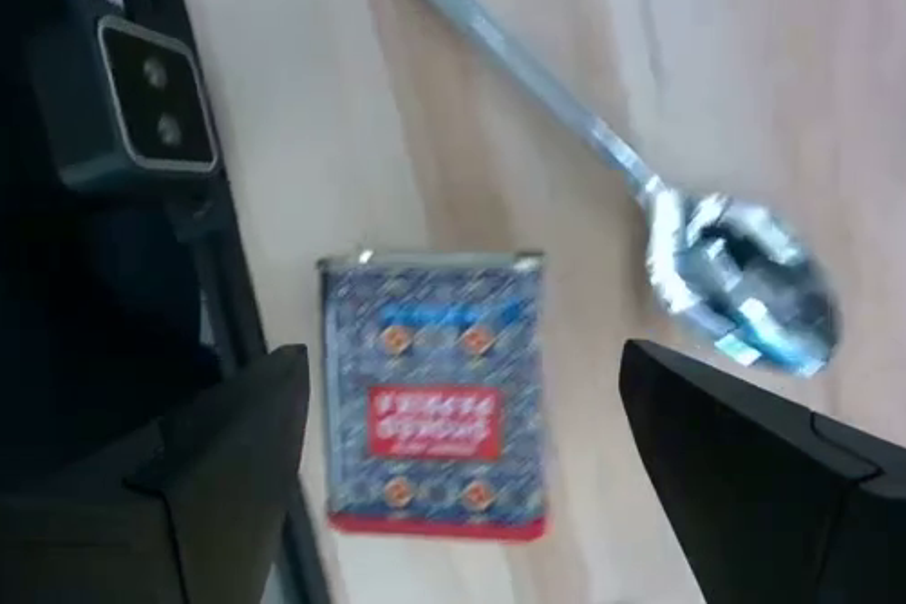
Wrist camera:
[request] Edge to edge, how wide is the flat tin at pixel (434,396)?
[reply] 6.1 cm
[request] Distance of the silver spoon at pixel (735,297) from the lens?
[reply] 17.3 cm
